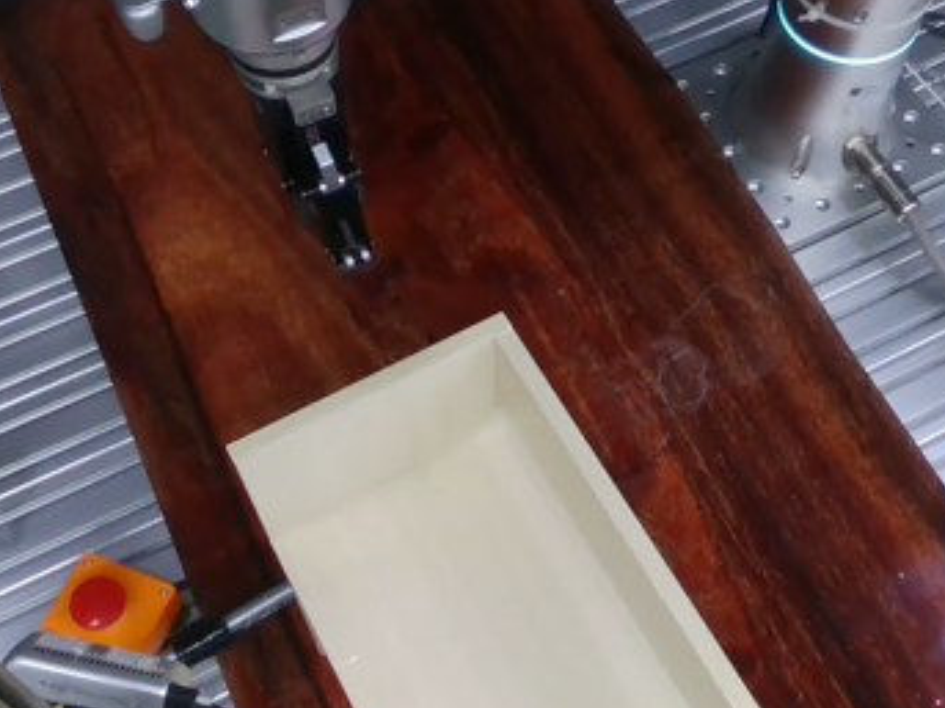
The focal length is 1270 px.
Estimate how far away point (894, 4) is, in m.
1.021
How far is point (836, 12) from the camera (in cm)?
103.9
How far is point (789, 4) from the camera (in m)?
1.081
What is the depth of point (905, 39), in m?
1.074
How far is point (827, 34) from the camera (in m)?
1.062
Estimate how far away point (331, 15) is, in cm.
74.6
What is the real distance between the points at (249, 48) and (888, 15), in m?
0.550
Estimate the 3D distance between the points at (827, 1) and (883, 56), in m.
0.079
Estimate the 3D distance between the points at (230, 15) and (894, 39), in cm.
59.2
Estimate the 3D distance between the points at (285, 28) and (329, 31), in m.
0.032
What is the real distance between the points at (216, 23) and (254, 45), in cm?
2.4
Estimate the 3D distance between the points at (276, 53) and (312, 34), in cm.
2.4
